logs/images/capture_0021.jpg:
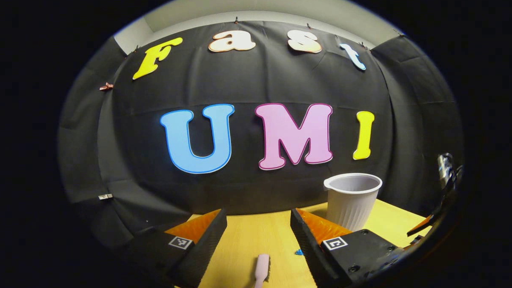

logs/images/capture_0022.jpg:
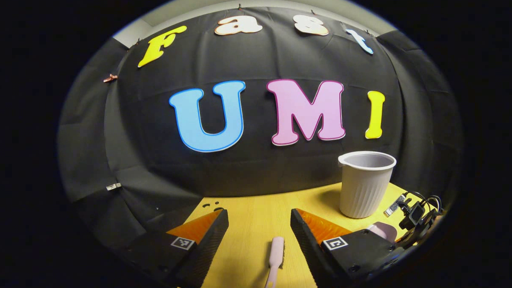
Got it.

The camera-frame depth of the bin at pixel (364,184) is 350 millimeters.
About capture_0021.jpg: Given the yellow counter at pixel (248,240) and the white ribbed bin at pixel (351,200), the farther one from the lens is the yellow counter.
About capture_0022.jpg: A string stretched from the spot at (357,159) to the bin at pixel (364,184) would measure 190 millimeters.
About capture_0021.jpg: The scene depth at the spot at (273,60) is 553 millimeters.
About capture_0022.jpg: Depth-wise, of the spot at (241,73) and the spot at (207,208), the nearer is the spot at (241,73).
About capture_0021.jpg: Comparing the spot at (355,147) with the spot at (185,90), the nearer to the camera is the spot at (185,90).
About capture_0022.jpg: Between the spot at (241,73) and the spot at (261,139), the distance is 338 millimeters.
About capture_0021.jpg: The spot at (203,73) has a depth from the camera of 538 millimeters.
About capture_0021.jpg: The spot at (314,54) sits 566 millimeters from the camera.
